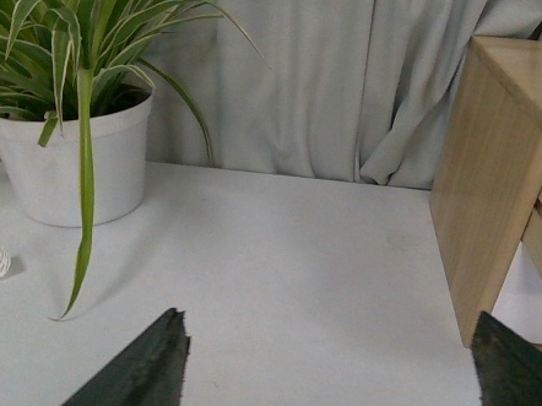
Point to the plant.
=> (86, 167)
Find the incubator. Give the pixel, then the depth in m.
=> I don't see the incubator anywhere in the frame.
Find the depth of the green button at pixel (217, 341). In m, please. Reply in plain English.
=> I don't see any green button in this image.
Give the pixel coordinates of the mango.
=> I can't spot any mango.
